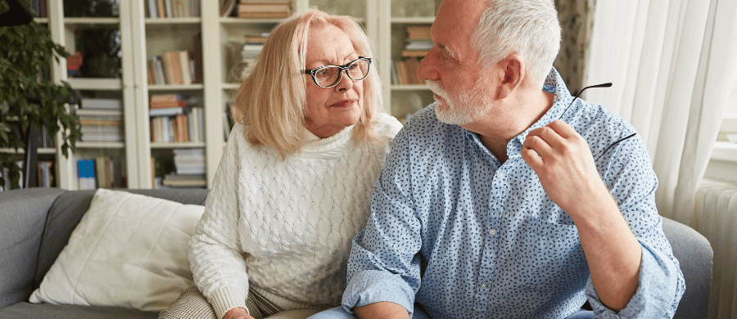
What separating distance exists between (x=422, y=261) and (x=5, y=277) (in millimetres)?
1355

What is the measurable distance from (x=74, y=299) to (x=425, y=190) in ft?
3.95

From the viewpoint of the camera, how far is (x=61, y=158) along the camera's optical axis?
320cm

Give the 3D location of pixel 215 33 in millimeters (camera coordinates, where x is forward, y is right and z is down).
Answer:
(3129, -965, -800)

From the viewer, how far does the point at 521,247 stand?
987 millimetres

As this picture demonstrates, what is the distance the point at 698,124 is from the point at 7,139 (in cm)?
258

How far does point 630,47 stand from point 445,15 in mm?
1227

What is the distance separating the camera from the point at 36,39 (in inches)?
91.4

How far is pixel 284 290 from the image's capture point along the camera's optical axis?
1246 mm

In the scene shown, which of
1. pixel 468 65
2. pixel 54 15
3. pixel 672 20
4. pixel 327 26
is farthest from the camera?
pixel 54 15

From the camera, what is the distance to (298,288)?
124cm

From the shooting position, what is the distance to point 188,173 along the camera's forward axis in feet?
10.7

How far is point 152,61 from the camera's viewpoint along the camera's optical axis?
10.5 feet

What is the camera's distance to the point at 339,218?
1205 mm

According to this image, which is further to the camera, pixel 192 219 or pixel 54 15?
pixel 54 15

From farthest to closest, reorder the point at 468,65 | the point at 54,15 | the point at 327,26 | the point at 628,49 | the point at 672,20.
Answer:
1. the point at 54,15
2. the point at 628,49
3. the point at 672,20
4. the point at 327,26
5. the point at 468,65

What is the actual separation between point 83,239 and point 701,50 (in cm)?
195

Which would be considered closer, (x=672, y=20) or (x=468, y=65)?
(x=468, y=65)

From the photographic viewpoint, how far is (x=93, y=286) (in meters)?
1.53

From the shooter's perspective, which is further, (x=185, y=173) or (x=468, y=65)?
(x=185, y=173)

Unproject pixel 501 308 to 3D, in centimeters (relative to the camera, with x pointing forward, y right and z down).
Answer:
(104, 28, 31)

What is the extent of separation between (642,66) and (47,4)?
3340 millimetres

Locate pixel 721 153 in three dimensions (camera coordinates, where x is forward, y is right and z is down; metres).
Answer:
(1.52, 1.08, -0.02)
